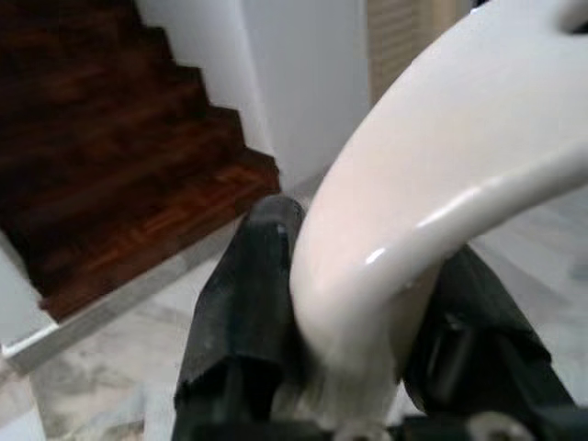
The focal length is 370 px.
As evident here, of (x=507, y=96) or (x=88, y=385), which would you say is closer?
(x=507, y=96)

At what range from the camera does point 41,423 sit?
35.99 inches

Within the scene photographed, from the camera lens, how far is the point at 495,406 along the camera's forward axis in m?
0.07

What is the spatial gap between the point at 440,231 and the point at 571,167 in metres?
0.02

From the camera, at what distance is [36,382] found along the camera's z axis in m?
1.01

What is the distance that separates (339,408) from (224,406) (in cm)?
2.3

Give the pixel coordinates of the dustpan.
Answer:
(403, 211)

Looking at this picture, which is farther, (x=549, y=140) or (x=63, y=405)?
(x=63, y=405)

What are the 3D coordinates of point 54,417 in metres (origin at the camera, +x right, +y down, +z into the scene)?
(-0.585, 0.493, 0.916)

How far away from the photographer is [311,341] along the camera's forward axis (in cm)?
6.2

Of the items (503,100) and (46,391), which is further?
(46,391)

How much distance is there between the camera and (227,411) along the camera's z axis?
62 mm

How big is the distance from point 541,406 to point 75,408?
1130 millimetres

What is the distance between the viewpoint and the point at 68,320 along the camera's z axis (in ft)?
3.37

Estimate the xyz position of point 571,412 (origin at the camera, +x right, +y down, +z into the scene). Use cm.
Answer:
(6.1, 4.4, 8.4)

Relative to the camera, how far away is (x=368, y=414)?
7.5 centimetres

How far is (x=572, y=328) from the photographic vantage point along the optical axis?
0.83m

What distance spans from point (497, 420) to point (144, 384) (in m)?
1.04
